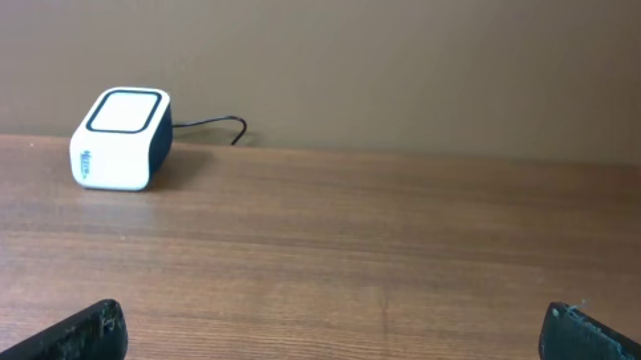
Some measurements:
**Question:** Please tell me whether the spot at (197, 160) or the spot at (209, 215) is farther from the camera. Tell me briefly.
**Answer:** The spot at (197, 160) is the farther one.

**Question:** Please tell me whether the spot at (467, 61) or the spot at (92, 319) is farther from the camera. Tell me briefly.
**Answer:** The spot at (467, 61) is the farther one.

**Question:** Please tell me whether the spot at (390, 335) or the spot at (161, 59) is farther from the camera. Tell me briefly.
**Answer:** The spot at (161, 59) is the farther one.

